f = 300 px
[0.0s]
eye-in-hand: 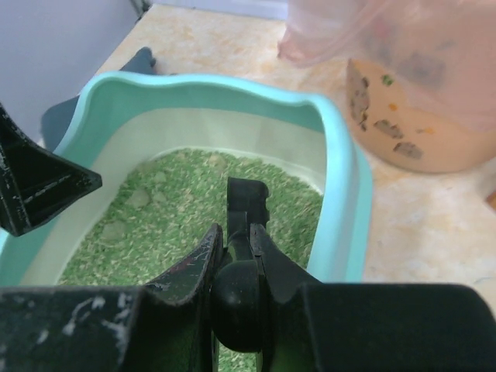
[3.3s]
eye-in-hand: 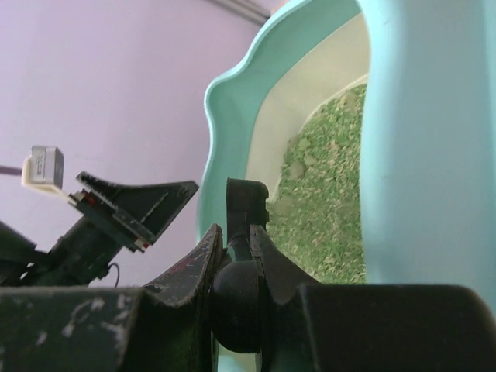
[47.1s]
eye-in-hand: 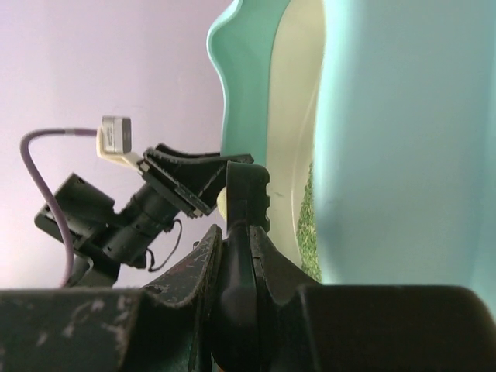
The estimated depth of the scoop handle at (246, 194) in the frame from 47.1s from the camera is 18.2cm.
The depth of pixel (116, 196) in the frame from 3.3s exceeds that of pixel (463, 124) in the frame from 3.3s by 15.9cm.
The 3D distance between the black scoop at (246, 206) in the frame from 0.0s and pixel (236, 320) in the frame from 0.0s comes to 10.9cm.
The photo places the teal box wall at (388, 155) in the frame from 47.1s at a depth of 12.5cm.
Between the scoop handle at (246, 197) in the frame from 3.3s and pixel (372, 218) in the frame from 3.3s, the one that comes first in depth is pixel (372, 218) in the frame from 3.3s.
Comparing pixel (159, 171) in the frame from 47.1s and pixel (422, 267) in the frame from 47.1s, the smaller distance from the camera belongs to pixel (422, 267) in the frame from 47.1s.
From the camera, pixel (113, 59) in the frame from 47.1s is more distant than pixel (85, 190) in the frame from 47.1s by 26.8cm.
